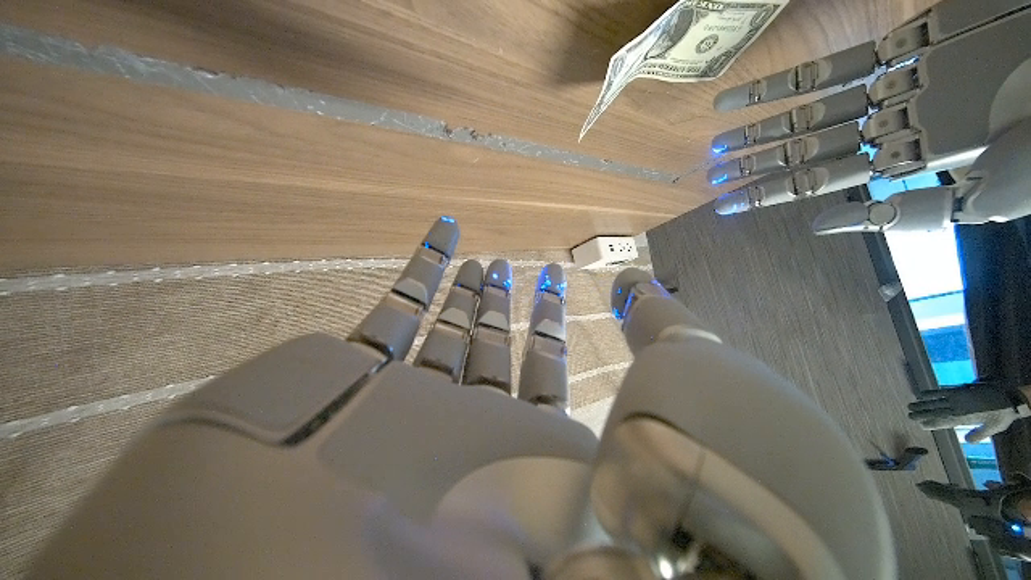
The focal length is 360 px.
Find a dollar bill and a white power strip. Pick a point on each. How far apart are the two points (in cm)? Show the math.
Dollar bill: at (688, 47), depth ~ 25.4 cm
White power strip: at (606, 250), depth ~ 72.7 cm
Offset in the image plane ~ 8.7 cm
Depth offset = 72.7 - 25.4 = 47.3 cm
Straight-line distance = sqrt(offset in the image plane**2 + depth offset**2) = sqrt(8.7**2 + 47.3**2) = 48.1 cm
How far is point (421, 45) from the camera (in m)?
0.20
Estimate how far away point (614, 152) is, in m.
0.39
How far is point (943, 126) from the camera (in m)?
0.21
